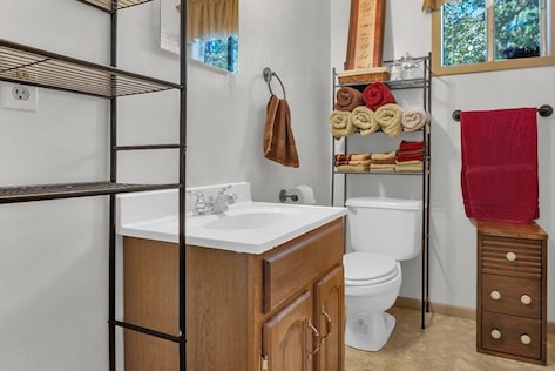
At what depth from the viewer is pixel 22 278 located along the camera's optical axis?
0.98 m

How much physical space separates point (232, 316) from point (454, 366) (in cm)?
138

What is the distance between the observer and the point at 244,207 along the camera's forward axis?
1.64 metres

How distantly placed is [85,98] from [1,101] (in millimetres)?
204

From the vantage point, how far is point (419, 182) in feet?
7.64

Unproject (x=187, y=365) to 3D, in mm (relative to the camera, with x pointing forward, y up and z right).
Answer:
(1112, -518, -256)

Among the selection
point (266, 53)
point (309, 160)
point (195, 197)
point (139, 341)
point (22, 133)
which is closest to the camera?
point (22, 133)

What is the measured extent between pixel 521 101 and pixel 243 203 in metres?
1.77

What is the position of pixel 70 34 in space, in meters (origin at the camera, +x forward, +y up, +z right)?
(1.04, 0.42, -0.57)

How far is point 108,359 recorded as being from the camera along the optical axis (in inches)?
47.1

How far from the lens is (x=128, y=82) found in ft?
3.35

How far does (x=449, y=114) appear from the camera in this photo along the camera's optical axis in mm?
2228

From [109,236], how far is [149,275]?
6.7 inches

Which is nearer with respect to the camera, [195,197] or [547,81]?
[195,197]

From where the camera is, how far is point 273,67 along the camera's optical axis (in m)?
1.97

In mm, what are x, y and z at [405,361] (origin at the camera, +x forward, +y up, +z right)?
(1842, -891, 657)

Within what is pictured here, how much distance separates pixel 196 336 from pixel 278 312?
0.24 metres

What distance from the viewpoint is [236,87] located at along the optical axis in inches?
66.4

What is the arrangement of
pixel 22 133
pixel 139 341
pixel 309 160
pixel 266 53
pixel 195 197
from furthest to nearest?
pixel 309 160, pixel 266 53, pixel 195 197, pixel 139 341, pixel 22 133

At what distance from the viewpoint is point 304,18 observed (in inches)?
88.4

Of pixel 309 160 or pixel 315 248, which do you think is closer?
pixel 315 248

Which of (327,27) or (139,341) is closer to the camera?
(139,341)

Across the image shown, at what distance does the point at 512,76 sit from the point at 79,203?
2.33m
